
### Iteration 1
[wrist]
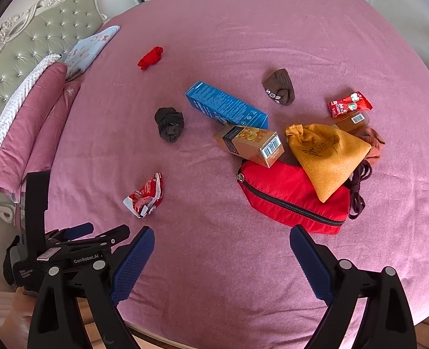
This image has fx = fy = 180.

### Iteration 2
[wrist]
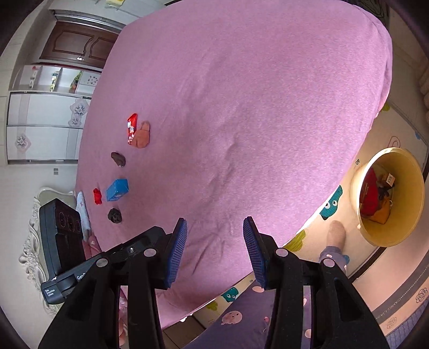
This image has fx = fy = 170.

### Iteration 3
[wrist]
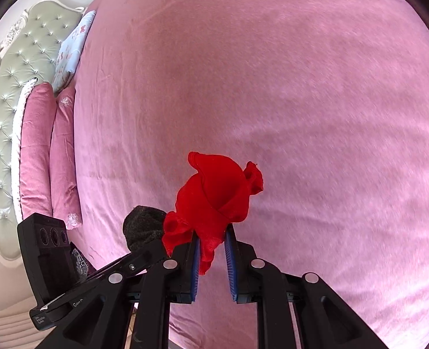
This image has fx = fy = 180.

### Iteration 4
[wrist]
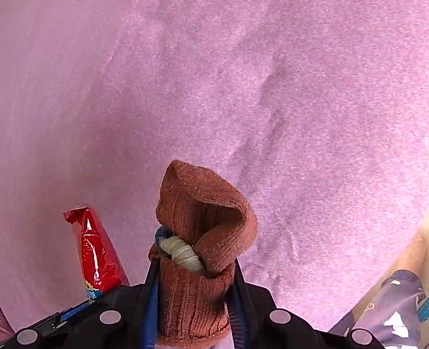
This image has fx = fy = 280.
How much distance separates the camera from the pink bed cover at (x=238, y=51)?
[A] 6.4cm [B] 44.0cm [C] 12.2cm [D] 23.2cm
D
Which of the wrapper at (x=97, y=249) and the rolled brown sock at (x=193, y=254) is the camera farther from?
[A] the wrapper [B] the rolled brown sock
A
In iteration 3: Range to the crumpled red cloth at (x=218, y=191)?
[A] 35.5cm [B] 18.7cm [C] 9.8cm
C
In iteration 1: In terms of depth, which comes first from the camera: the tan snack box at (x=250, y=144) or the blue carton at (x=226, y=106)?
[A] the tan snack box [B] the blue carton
A
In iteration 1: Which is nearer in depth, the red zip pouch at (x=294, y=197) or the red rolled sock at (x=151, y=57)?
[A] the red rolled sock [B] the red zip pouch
B
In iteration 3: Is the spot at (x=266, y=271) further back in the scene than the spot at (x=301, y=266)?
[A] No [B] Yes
A
